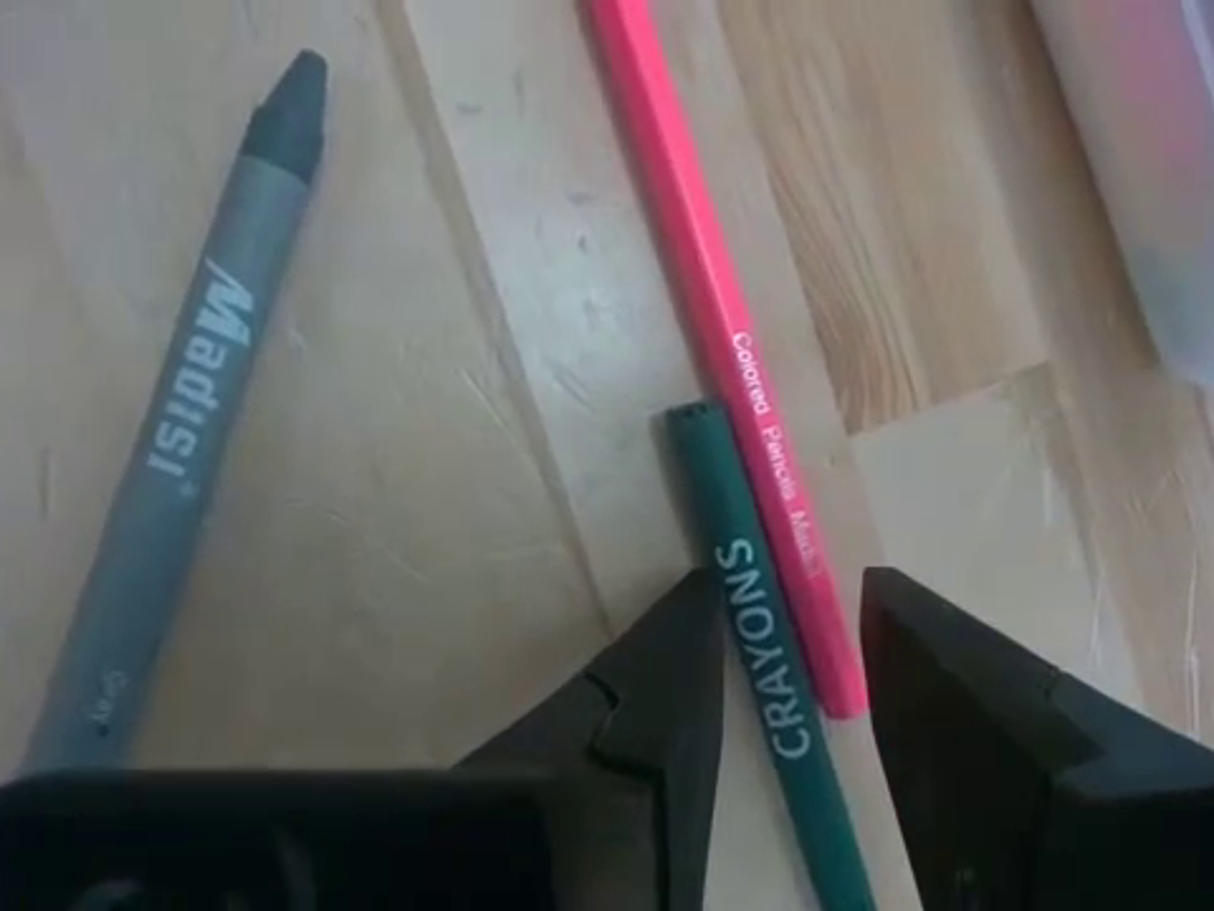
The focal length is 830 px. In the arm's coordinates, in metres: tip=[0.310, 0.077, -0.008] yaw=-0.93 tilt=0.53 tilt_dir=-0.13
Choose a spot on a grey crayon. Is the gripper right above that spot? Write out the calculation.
Grey crayon: pixel (183, 444)
Where the gripper would land: (770, 595)
Offset right in the image ≈ -0.071 m
Offset up in the image ≈ 0.020 m
Image right, in the arm's axes = (cos(yaw), sin(yaw)) = (cos(-0.93), sin(-0.93)) = (0.598, -0.802)
Image up, in the arm's axes = (-sin(yaw), cos(yaw)) = (0.802, 0.598)
Move = offset right × image right + offset up × image up = -0.071 × (0.598, -0.802) + 0.020 × (0.802, 0.598) = (-0.026, 0.069) m
Target = tip + move = (0.310, 0.077) + (-0.026, 0.069) = (0.284, 0.146) m
Distance to move = √((-0.026)² + 0.069²) = 0.074 m
Lined up (within 0.02 m)? 0.074 ≥ 0.02, so no
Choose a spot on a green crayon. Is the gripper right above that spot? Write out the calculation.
Green crayon: pixel (777, 664)
Where the gripper would land: (770, 595)
Offset right in the image ≈ 0.001 m
Offset up in the image ≈ -0.010 m
Image right, in the arm's axes = (cos(yaw), sin(yaw)) = (cos(-0.93), sin(-0.93)) = (0.598, -0.802)
Image up, in the arm's axes = (-sin(yaw), cos(yaw)) = (0.802, 0.598)
Move = offset right × image right + offset up × image up = 0.001 × (0.598, -0.802) + (-0.010) × (0.802, 0.598) = (-0.007, -0.007) m
Target = tip + move = (0.310, 0.077) + (-0.007, -0.007) = (0.303, 0.070) m
Distance to move = √((-0.007)² + (-0.007)²) = 0.010 m
Lined up (within 0.02 m)? 0.010 < 0.02, so yes
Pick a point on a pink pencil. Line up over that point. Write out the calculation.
Pink pencil: pixel (727, 355)
Where the gripper would land: (770, 595)
Offset right in the image ≈ -0.006 m
Offset up in the image ≈ 0.033 m
Image right, in the arm's axes = (cos(yaw), sin(yaw)) = (cos(-0.93), sin(-0.93)) = (0.598, -0.802)
Image up, in the arm's axes = (-sin(yaw), cos(yaw)) = (0.802, 0.598)
Move = offset right × image right + offset up × image up = -0.006 × (0.598, -0.802) + 0.033 × (0.802, 0.598) = (0.023, 0.025) m
Target = tip + move = (0.310, 0.077) + (0.023, 0.025) = (0.333, 0.102) m
Distance to move = √(0.023² + 0.025²) = 0.034 m
Lined up before moving (within 0.02 m)? 0.034 ≥ 0.02, so no
